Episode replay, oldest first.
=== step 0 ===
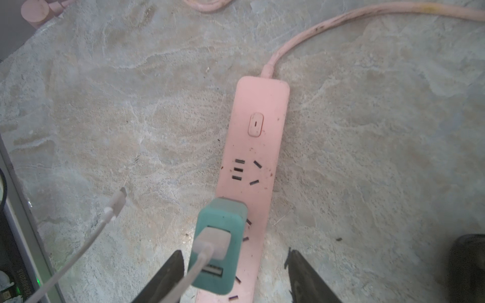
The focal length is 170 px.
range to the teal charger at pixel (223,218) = 9.7 cm
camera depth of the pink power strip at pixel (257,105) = 13.9 cm
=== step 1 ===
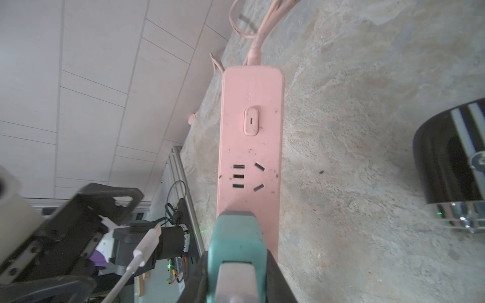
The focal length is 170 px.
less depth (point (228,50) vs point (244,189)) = Point (244,189)
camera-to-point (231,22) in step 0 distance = 18.1 cm
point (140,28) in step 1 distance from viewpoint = 39.1 cm
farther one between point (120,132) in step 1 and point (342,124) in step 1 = Point (120,132) in step 1
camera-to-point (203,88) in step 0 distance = 17.9 cm
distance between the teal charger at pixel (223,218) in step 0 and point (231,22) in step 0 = 18.7 cm
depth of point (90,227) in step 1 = 23.4 cm
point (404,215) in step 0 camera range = 14.5 cm
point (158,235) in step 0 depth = 17.2 cm
